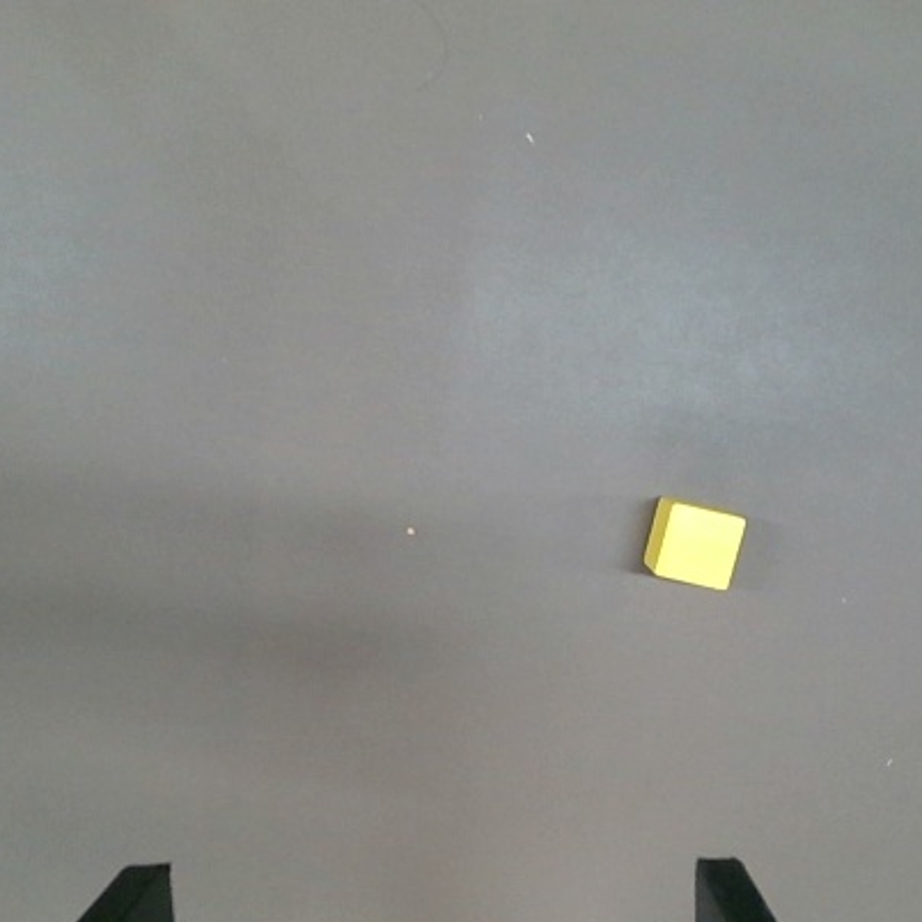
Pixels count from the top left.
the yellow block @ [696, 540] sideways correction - 14.6 centimeters to the right
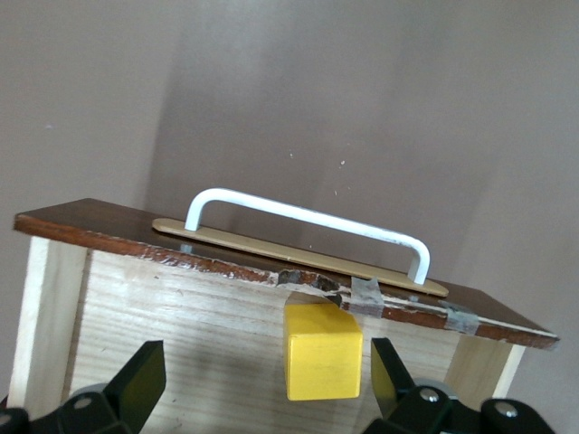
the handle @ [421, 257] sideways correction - 9.9 centimeters to the right
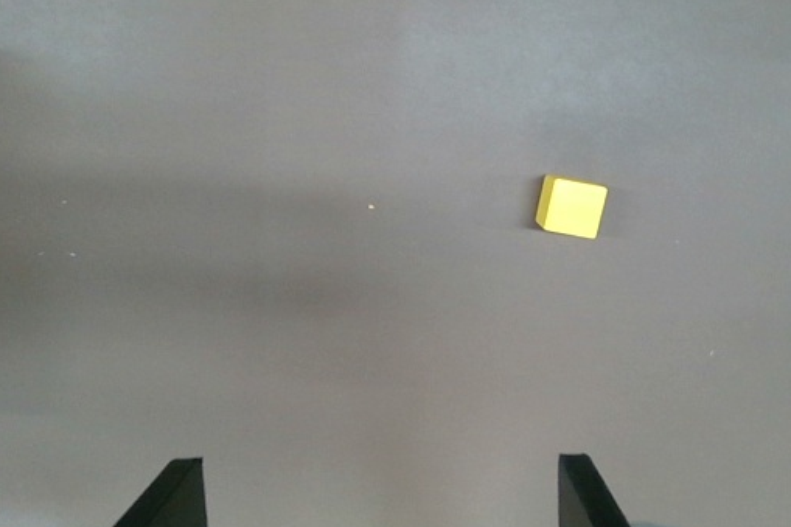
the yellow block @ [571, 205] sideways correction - 15.2 centimeters to the right
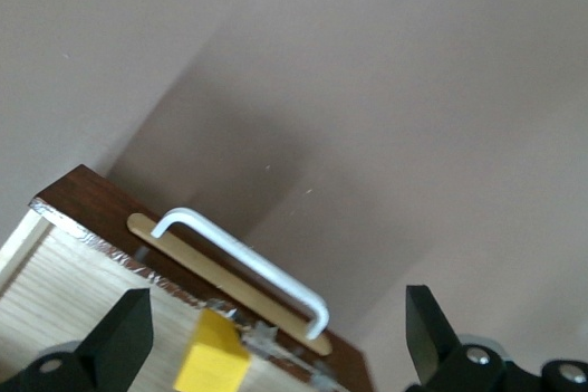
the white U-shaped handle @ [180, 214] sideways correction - 8.7 centimeters to the left
